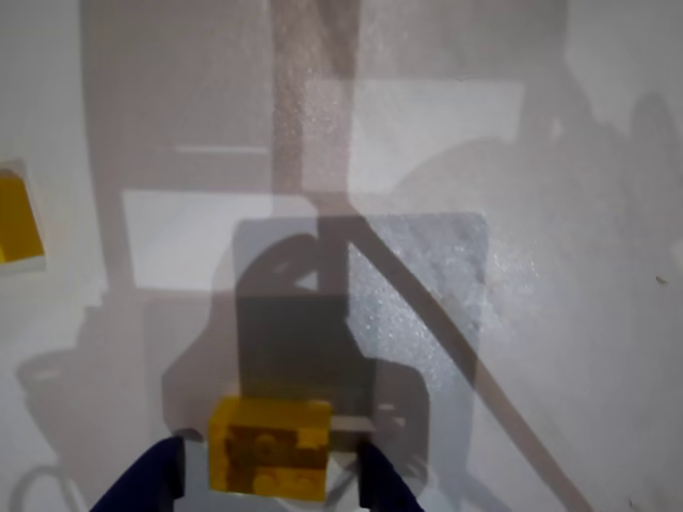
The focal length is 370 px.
What's the camera's distance to the spot at (507, 176)?
Answer: 71 mm
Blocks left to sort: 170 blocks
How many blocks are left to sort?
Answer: There are 170 blocks left to sort.
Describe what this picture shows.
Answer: A yellow block sits between two dark gripper fingers on a pale surface crossed by shadows, with another yellow object partly in view at the left edge.
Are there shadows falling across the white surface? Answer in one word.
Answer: Yes
What's the depth of the spot at (225, 306) in this frame?
Answer: 84 mm
Quick one: depth of the white table at (513, 160)?
Answer: 71 mm
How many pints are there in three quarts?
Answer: Six pints
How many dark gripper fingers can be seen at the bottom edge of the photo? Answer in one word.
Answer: Two
